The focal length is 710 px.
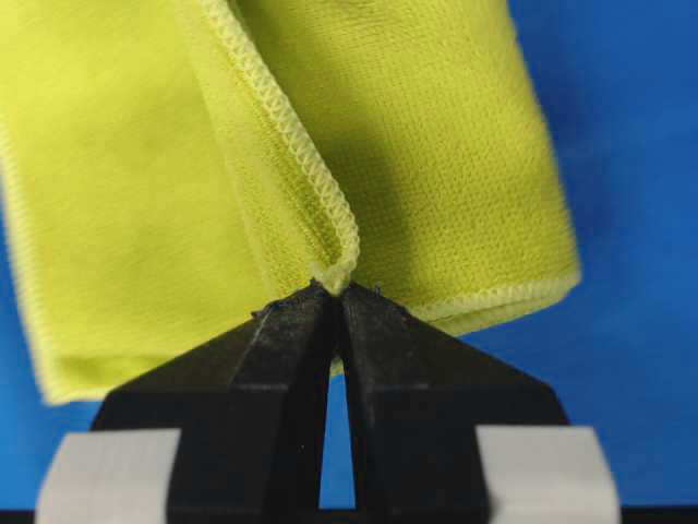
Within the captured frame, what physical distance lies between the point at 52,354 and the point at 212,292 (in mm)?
51

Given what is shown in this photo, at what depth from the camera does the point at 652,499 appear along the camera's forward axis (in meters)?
0.227

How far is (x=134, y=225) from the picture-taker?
0.666 ft

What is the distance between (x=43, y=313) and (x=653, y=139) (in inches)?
7.73

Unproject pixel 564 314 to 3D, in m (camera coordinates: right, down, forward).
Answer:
(0.071, 0.014, 0.228)

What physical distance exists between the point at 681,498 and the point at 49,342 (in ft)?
0.658

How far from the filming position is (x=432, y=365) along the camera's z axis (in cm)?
9.7

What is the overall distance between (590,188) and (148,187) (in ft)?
0.453

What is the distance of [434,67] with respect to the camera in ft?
0.576

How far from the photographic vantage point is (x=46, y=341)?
20.5cm

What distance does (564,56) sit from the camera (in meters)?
0.230

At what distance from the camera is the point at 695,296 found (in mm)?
227

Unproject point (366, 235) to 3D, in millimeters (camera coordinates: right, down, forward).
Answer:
(5, -9, 172)

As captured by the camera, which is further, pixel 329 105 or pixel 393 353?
pixel 329 105

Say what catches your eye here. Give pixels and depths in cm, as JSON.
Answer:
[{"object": "blue cloth", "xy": [622, 131], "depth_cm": 22.9}]

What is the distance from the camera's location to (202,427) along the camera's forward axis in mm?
79

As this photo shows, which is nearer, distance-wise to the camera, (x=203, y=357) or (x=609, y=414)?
(x=203, y=357)

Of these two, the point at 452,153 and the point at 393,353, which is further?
the point at 452,153
